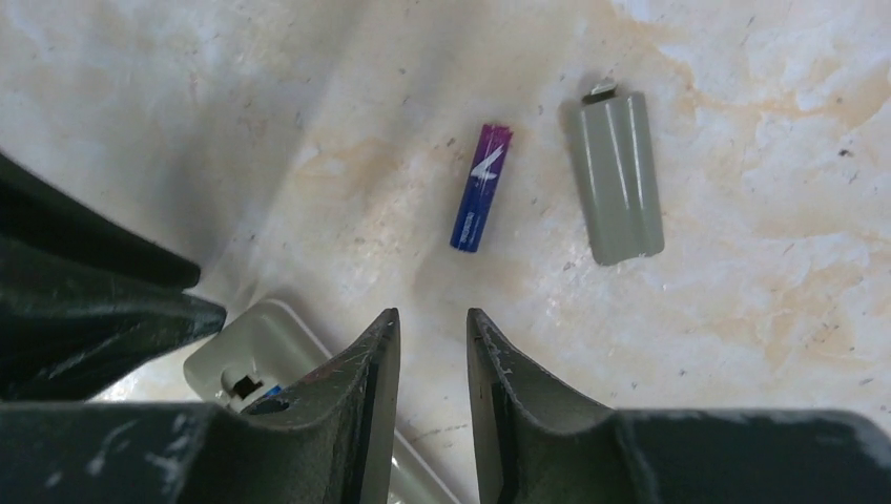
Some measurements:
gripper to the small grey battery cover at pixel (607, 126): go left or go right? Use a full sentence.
To center on the small grey battery cover at pixel (607, 126), the arm must translate right.

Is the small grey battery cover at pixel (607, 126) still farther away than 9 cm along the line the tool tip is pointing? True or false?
False.

